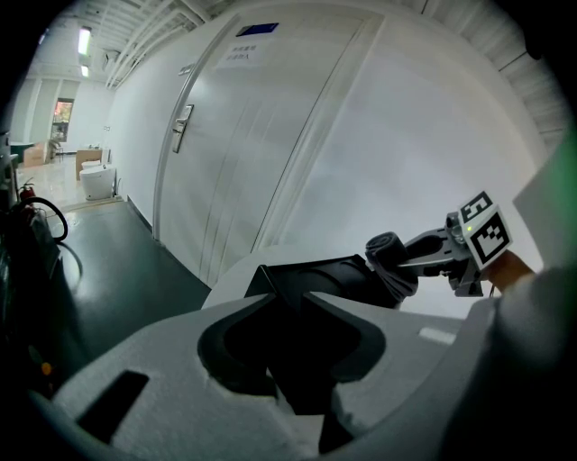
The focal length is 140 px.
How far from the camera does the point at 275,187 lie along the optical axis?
0.57 meters

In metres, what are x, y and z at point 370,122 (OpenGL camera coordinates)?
(0.321, 0.412, -0.402)

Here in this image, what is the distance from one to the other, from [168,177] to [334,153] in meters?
1.12

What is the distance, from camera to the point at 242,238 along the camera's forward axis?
685 mm

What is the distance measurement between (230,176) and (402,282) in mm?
744

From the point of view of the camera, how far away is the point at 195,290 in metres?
0.93

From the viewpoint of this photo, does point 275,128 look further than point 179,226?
No

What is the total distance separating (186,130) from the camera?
641 mm

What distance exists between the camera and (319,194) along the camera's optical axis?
1.716 feet

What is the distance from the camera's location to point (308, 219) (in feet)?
1.83

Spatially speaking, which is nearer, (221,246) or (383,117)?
(383,117)

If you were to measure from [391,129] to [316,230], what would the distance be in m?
0.52

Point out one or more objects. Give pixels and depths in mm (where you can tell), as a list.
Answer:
- box (324, 275)
- cloth (393, 258): 194 mm

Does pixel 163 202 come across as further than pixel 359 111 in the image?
Yes

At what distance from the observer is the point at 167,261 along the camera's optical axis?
973 millimetres

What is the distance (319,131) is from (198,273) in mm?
1184

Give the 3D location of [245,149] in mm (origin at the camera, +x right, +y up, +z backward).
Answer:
(-201, 372, -568)

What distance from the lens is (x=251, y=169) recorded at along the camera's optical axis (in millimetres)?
584
